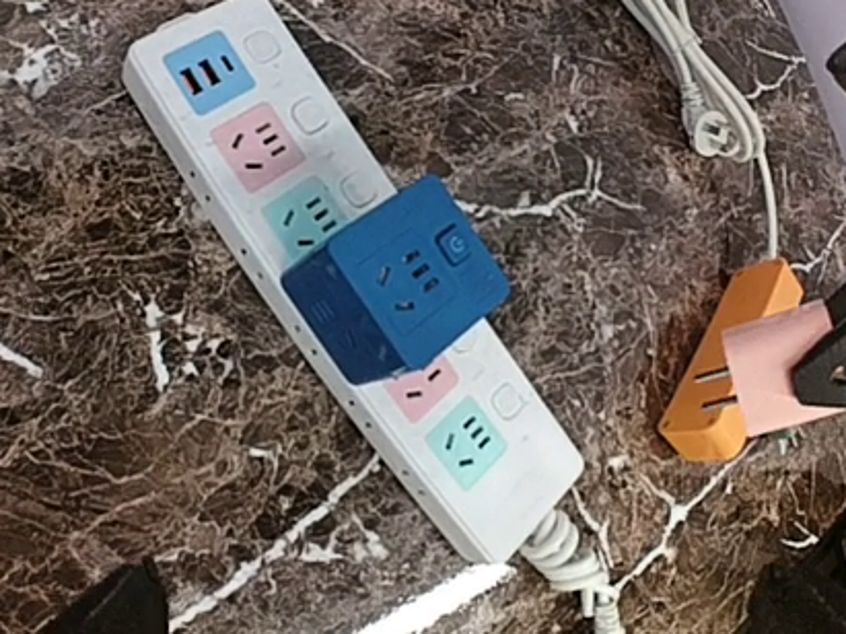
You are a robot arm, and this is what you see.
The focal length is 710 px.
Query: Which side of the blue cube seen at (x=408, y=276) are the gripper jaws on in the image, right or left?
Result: right
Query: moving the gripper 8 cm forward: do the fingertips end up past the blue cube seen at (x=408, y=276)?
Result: No
